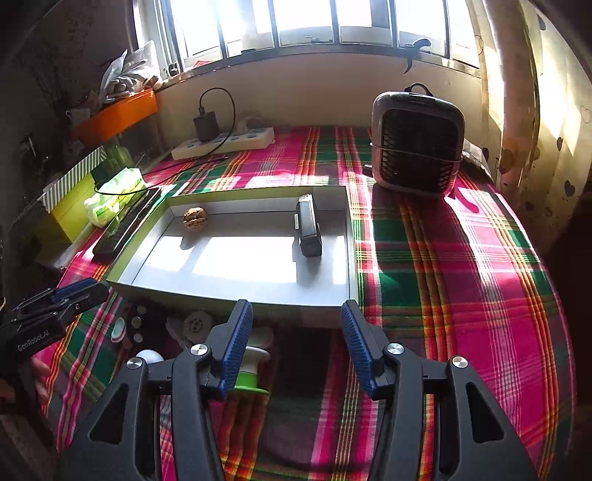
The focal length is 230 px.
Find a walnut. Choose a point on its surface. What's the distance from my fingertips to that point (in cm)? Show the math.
Where the fingertips would meet: pixel (296, 310), depth: about 12.9 cm
Walnut: pixel (196, 218), depth: about 25.6 cm
Forward = object depth - fingertip depth = 25.6 - 12.9 = 12.7 cm
Right of the fingertips: about -12.0 cm
Down from the fingertips: about -7.3 cm
Total distance = sqrt(forward^2 + right^2 + down^2) = sqrt(12.7^2 + (-12.0)^2 + (-7.3)^2) = 18.9 cm
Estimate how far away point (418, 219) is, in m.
0.243
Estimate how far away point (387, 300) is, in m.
0.178
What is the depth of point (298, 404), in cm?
13.1
